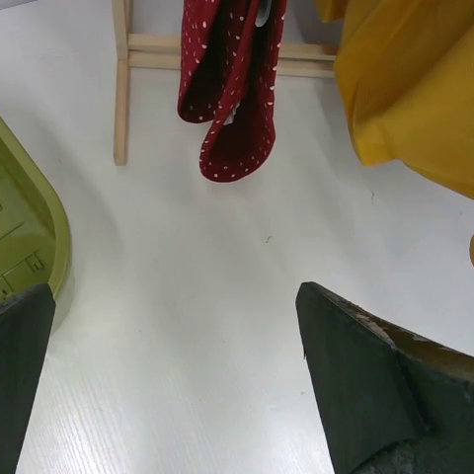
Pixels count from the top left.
- Mirror this picture across its vertical midline: is the yellow coat seen at column 465, row 71 now left or right of centre?
1) right
2) left
- 2
- If the robot turns its camera a little to the right, does the yellow coat seen at column 465, row 71 move toward the middle of the view?
1) yes
2) no
- 1
